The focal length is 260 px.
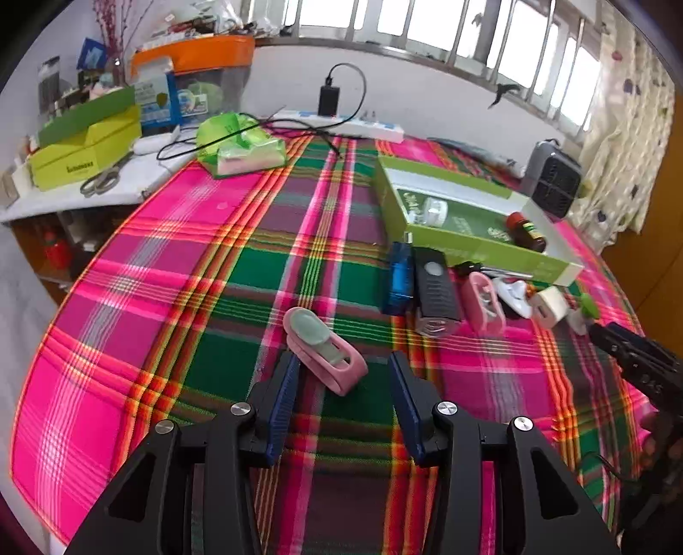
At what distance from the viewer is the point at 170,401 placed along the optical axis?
10.8 cm

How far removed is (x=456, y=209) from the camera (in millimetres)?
281

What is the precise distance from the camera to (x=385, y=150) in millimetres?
392

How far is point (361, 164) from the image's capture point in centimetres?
32.5

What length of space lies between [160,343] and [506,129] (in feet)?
2.963

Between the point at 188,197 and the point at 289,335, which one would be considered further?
the point at 188,197

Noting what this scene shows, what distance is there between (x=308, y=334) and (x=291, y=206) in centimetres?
15.1

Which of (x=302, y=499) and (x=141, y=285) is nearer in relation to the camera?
(x=302, y=499)

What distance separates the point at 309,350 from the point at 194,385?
0.218ft

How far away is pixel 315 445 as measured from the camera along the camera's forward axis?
0.109 meters

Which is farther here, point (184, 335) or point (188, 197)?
point (188, 197)

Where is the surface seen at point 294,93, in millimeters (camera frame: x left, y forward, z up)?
(121, 543, 519)

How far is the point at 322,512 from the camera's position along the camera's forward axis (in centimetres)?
8.7

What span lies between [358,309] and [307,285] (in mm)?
38

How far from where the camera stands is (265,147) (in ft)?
0.833

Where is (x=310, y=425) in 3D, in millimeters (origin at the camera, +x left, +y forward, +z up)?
(15, 115, -65)

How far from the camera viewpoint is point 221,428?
6.5cm

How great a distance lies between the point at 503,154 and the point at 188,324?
2.904ft

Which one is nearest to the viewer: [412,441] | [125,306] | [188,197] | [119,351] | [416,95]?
[412,441]

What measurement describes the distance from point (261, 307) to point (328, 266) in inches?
2.28

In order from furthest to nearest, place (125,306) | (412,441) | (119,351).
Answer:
(125,306) > (119,351) > (412,441)

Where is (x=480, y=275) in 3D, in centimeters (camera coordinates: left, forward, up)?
(-10.8, 18.3, 1.2)

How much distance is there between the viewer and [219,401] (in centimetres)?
11.5
